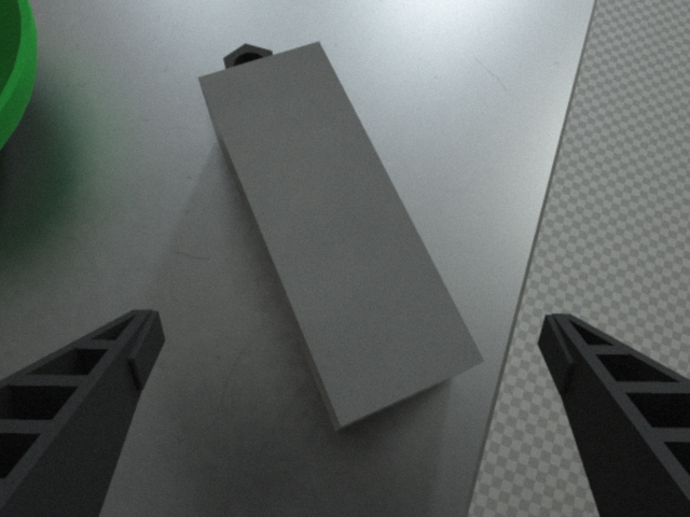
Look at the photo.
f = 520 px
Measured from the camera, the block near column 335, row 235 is 151mm away.
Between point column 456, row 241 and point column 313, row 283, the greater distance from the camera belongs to point column 456, row 241.
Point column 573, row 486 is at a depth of 806mm.
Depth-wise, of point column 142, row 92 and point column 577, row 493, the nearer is point column 142, row 92.
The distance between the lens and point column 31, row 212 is 185mm.
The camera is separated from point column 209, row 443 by 162mm.
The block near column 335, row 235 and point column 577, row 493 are 834mm apart.
